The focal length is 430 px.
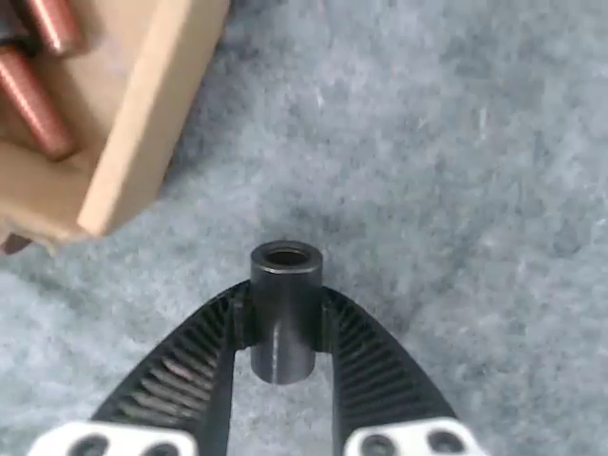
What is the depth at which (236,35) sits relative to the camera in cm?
11.9

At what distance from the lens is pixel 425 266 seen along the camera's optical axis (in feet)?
0.43

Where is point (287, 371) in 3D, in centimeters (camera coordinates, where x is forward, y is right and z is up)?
(11.5, -0.7, -3.8)

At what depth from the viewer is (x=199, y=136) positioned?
0.12 metres

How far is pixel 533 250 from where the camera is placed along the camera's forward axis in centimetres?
13.2

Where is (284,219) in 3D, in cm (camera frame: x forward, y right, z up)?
(12.8, -0.9, 0.3)

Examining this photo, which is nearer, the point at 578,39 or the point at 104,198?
the point at 104,198

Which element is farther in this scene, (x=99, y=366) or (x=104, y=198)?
(x=99, y=366)

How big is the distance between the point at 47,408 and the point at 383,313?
108mm

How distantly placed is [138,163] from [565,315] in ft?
0.43

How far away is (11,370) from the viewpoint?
0.13 meters

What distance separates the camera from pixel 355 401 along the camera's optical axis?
0.09 meters

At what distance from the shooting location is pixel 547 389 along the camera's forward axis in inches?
5.50

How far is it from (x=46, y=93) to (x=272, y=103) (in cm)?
5.9

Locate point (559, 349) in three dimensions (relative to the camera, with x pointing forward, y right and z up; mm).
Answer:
(138, 79, -39)

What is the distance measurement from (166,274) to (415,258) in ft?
0.25

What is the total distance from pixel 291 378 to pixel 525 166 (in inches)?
3.60

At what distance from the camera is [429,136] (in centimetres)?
12.5

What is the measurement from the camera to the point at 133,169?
0.09 meters
